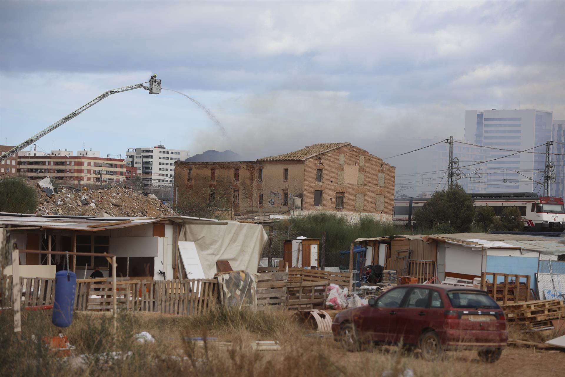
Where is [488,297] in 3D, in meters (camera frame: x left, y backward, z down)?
(-3.86, -10.76, 2.03)

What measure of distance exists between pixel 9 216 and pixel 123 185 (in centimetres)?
1902

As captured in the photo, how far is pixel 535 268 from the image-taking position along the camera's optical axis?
2277cm

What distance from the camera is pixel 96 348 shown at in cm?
884

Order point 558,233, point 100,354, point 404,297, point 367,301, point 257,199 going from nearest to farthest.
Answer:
1. point 100,354
2. point 404,297
3. point 367,301
4. point 558,233
5. point 257,199

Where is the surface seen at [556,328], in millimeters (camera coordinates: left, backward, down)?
(-7086, -14859, 3621)

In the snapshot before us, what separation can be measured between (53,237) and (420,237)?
15817 mm

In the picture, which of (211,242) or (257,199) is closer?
(211,242)

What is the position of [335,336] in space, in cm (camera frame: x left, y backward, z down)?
(-110, -1195, 306)

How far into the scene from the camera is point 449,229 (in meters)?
51.2

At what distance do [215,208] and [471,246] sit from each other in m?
26.5

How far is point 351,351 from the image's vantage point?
8.79 m

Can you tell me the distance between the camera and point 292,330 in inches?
455

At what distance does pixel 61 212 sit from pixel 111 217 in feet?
35.7

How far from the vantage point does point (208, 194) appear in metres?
61.3

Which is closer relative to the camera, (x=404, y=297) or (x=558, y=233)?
(x=404, y=297)

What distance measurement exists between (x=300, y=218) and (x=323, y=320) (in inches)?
1424

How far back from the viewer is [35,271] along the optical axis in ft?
55.3

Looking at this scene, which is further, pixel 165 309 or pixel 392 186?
pixel 392 186

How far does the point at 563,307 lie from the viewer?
16281 mm

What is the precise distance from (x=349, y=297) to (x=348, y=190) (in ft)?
143

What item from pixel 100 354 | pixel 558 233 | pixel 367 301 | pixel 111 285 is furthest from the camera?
pixel 558 233

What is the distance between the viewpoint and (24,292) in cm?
1467
